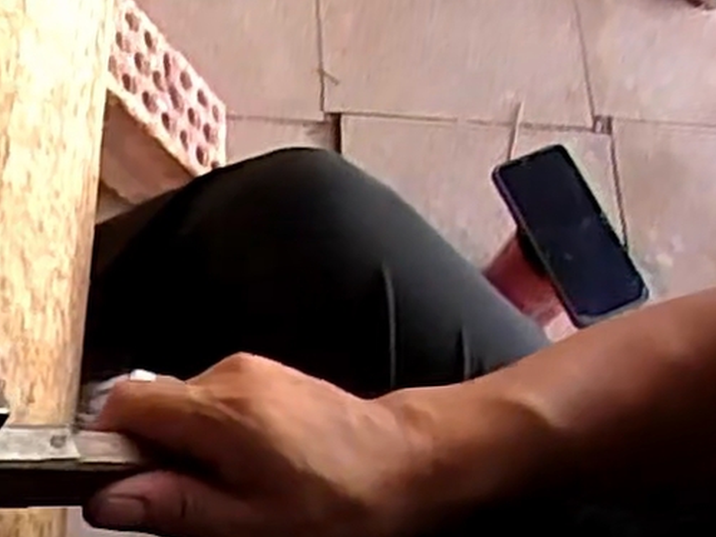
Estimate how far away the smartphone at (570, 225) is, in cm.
92.4
